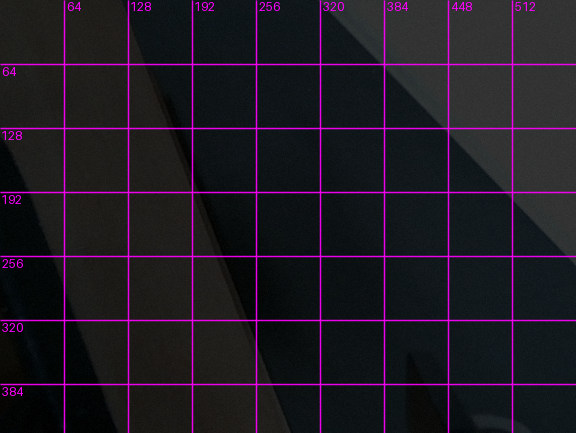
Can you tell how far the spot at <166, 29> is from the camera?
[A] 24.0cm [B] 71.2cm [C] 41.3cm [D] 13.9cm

[C] 41.3cm

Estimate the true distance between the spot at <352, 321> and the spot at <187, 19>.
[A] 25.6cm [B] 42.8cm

[A] 25.6cm

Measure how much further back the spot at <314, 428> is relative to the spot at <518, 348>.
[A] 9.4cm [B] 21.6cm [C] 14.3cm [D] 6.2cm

[A] 9.4cm

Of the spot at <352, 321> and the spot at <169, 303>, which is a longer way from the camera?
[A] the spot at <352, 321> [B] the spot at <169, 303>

[A] the spot at <352, 321>

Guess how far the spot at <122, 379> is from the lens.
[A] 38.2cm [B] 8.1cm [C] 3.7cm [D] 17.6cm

[D] 17.6cm

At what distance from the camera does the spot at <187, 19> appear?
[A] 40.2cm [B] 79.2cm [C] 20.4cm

[A] 40.2cm

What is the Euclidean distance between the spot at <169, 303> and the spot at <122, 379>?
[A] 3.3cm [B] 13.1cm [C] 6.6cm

[A] 3.3cm

